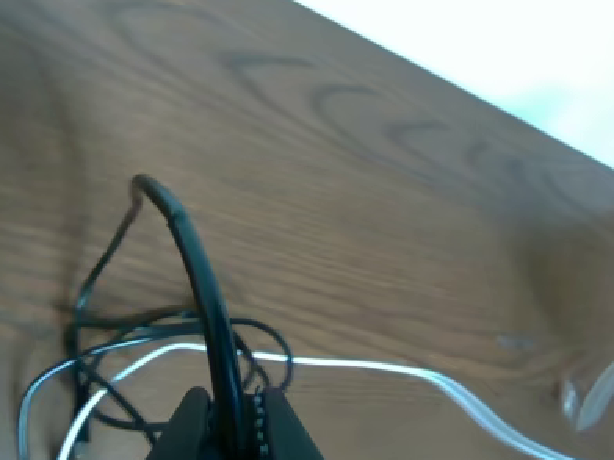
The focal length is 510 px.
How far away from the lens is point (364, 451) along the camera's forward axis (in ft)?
1.406

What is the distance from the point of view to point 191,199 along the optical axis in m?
0.381

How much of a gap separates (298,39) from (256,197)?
0.180 metres

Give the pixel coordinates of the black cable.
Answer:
[201,291]

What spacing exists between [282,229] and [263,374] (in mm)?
121

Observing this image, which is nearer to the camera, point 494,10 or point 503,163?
point 494,10

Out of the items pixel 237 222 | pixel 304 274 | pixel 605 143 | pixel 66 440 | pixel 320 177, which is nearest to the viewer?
pixel 66 440

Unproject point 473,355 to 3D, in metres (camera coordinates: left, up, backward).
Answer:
(-0.169, -0.130, -0.549)

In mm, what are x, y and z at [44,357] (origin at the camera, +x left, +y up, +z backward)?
(159, -77, -288)

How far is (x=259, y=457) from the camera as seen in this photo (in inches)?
3.01

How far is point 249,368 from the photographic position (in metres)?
0.376

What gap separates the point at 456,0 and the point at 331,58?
0.132 metres

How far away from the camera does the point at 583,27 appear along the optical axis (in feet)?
1.883

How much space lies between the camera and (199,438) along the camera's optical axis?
0.071 meters

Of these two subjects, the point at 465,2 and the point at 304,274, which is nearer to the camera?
the point at 304,274

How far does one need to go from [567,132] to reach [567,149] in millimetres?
36

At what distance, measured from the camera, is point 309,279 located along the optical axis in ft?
1.427

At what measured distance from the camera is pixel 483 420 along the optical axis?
53.4cm
